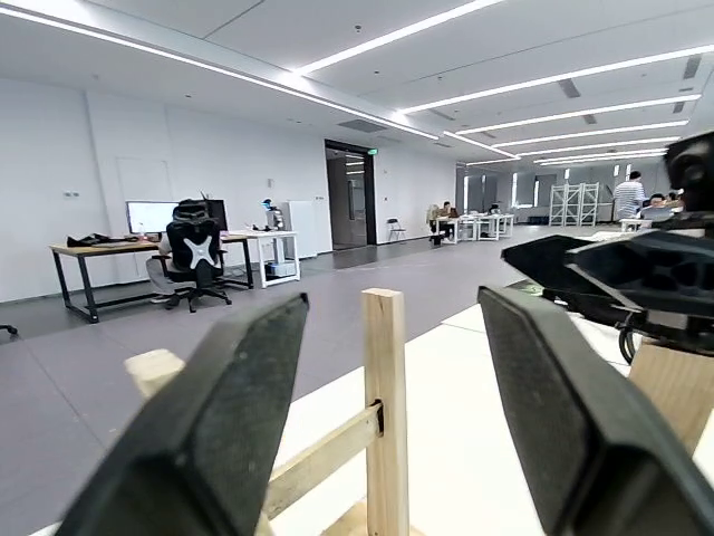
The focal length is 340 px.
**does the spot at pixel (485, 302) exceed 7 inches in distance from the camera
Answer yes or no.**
No

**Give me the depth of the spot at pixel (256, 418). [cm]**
6.9 centimeters

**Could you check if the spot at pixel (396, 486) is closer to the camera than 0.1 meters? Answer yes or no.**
No

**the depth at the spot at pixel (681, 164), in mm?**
181 millimeters

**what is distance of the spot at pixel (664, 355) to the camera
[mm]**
173 millimeters

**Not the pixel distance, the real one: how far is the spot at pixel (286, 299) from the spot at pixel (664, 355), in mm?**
196 millimeters

